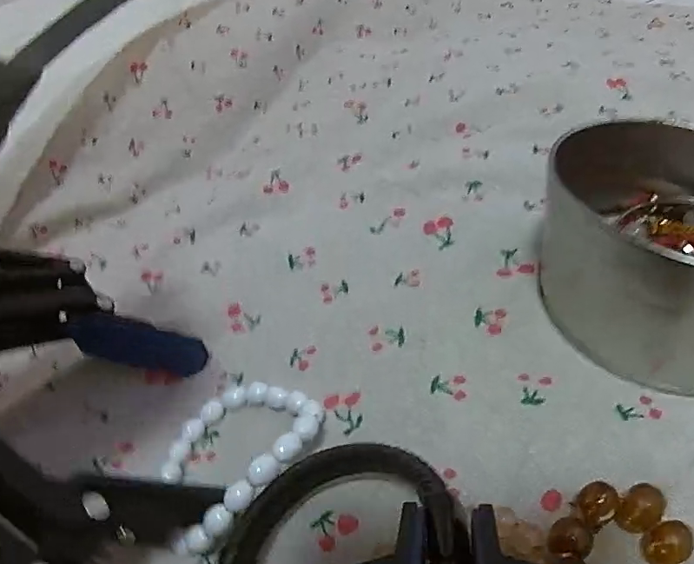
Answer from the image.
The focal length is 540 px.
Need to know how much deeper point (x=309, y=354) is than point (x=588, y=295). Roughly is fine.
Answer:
The offset in depth of point (x=309, y=354) relative to point (x=588, y=295) is 47mm.
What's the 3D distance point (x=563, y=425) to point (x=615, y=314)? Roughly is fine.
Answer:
The distance from point (x=563, y=425) to point (x=615, y=314) is 35mm.
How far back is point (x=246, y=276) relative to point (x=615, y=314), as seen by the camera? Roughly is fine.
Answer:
The front-to-back separation from point (x=615, y=314) back to point (x=246, y=276) is 102mm.
